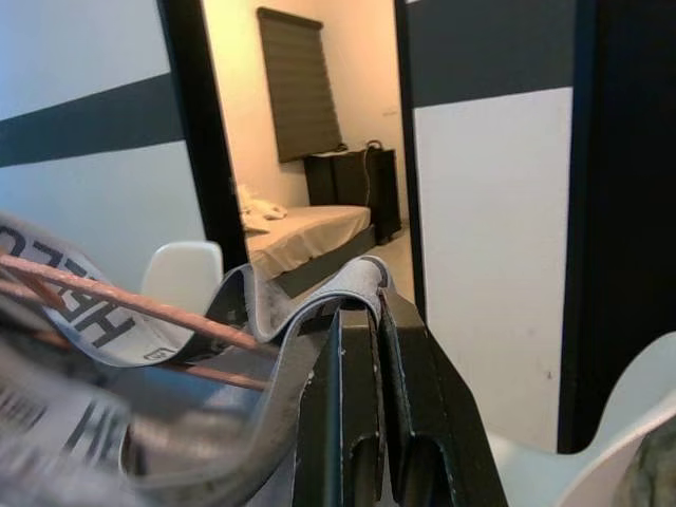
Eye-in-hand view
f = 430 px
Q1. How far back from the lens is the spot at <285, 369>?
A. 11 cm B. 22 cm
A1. A

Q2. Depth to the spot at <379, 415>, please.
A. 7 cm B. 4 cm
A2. A

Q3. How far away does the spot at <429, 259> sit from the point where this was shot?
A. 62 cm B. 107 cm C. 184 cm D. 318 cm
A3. B

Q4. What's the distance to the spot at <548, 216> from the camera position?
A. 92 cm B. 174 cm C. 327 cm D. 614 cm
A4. A

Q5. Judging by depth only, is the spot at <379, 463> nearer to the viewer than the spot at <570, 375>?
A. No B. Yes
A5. B

